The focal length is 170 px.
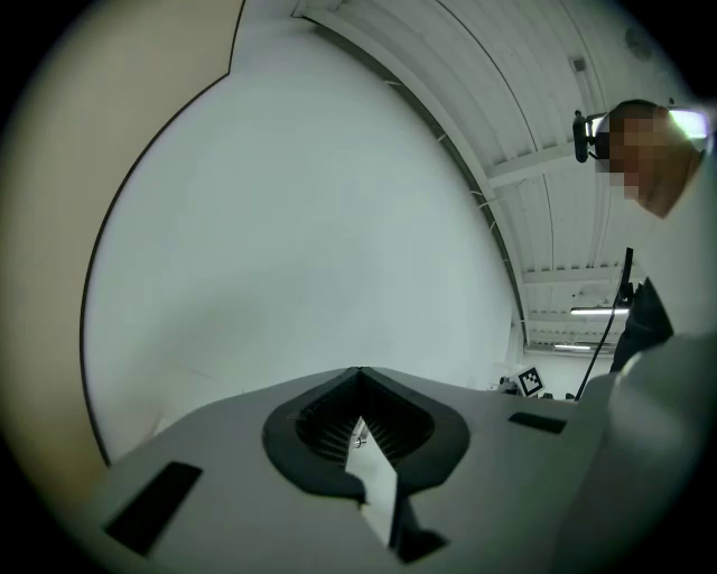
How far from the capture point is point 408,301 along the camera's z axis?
68.0 centimetres

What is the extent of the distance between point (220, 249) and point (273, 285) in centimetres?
15.5

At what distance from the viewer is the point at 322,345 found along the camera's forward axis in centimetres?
46.1

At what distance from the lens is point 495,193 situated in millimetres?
1209

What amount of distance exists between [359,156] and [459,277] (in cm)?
89.7

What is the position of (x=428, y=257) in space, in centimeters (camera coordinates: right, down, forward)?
(34.6, -14.8, 78.5)

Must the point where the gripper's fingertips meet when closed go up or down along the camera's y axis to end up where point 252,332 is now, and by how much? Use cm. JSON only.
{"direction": "down", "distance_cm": 5.4}

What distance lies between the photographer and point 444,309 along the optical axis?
85.2 centimetres

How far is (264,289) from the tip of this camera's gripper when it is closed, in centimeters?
36.3

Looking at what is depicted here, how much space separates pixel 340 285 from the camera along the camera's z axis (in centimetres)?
50.4

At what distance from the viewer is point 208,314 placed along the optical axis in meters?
0.31

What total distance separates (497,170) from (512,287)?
2207mm

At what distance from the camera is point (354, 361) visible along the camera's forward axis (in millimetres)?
518

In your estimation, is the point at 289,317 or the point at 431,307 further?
the point at 431,307

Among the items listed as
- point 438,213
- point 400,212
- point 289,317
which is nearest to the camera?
point 289,317

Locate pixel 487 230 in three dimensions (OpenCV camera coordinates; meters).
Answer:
(1.440, -0.632, 1.557)

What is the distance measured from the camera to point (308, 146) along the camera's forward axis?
0.46 m

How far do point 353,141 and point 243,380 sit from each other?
2.903 ft

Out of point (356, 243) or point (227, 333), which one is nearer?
point (227, 333)

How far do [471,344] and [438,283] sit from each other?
670 millimetres

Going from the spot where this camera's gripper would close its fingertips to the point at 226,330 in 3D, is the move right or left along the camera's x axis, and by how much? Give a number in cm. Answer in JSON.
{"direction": "left", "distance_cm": 30.7}

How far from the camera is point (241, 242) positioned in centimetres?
35.5

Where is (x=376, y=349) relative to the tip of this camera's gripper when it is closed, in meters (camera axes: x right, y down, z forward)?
(0.061, 0.163, 0.465)

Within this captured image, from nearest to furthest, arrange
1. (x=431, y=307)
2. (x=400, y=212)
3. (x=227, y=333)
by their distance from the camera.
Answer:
1. (x=227, y=333)
2. (x=400, y=212)
3. (x=431, y=307)

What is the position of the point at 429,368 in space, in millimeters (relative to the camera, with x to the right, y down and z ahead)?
(359, 402, 762)

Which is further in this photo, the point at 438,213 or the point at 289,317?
the point at 438,213

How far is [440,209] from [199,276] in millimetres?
1141
